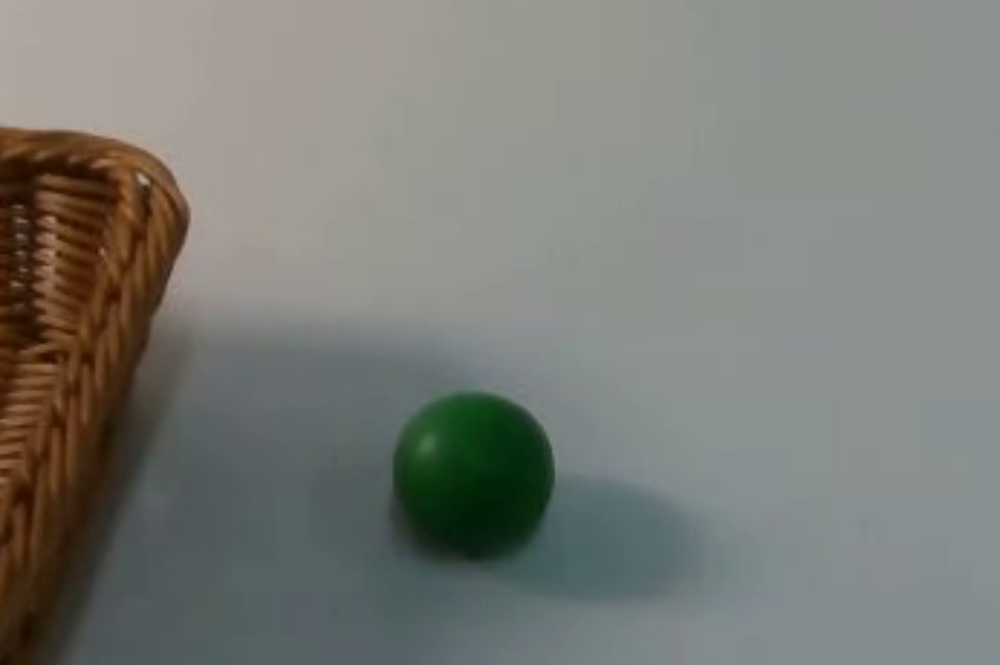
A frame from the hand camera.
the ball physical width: 4.3 centimeters.
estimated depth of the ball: 46.5 centimeters.
